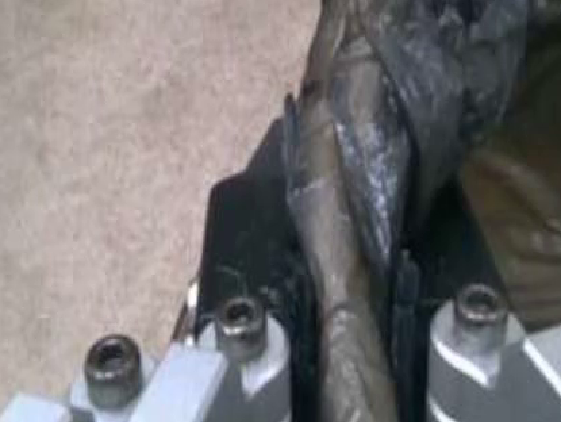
more distant: the spot at x=75, y=43 or the spot at x=141, y=263: spot at x=75, y=43
the spot at x=142, y=260-to-spot at x=66, y=53 depth gap (mm): 144
3D dist the spot at x=192, y=25 to the spot at x=225, y=161 (mm): 181
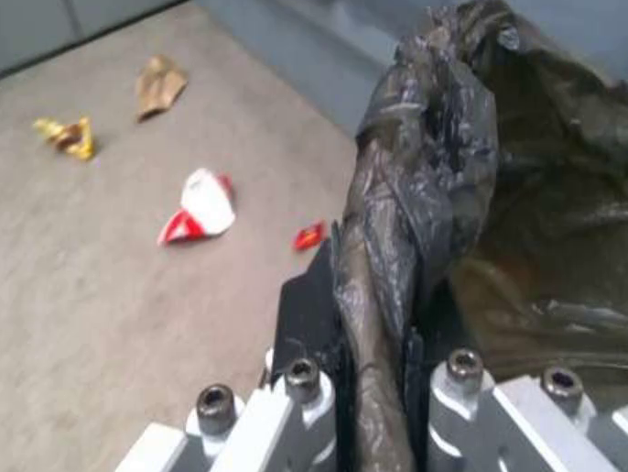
more distant: the spot at x=90, y=361 or the spot at x=154, y=49: spot at x=154, y=49
3D dist the spot at x=90, y=361 to the spot at x=259, y=76 (mm): 742
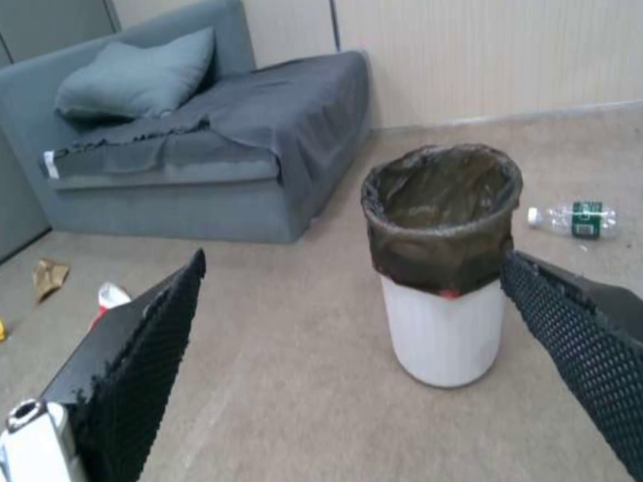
more distant: the spot at x=153, y=264 or the spot at x=553, y=218: spot at x=153, y=264
3D dist the spot at x=153, y=264 to the spot at x=569, y=161 (mm): 1416
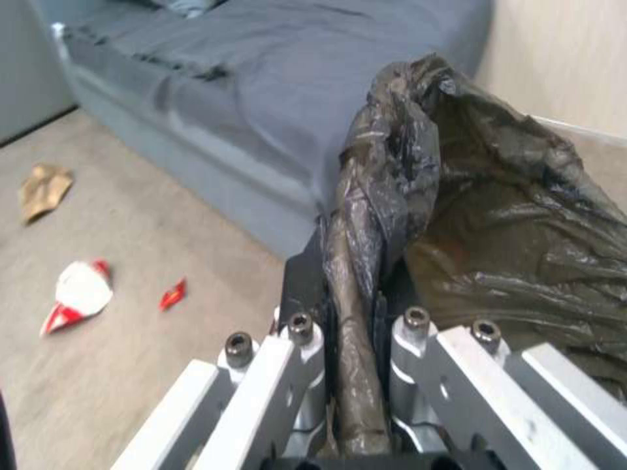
more distant: the spot at x=339, y=83 or the spot at x=99, y=334: spot at x=99, y=334
3D dist the spot at x=339, y=83 to the spot at x=72, y=410 (mm): 655
